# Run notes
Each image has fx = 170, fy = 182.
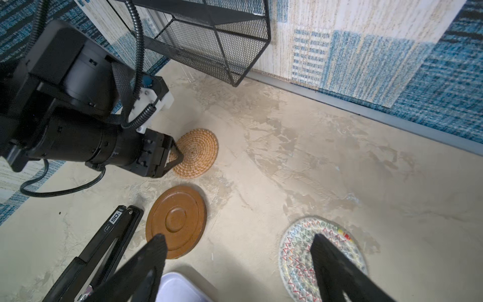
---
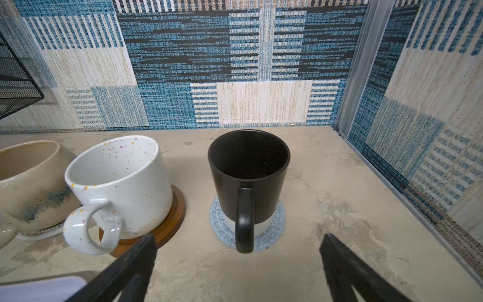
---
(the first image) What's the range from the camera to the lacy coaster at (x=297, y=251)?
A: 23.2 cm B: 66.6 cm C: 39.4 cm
A: 23.2 cm
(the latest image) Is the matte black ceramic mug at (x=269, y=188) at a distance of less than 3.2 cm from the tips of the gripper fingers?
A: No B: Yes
A: No
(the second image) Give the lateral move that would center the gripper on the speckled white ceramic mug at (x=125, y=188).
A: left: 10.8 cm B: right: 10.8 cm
A: left: 10.8 cm
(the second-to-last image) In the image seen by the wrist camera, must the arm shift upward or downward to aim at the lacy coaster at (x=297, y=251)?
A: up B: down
B: down
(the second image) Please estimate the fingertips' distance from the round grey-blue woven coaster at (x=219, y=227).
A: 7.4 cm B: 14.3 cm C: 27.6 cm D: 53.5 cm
B: 14.3 cm
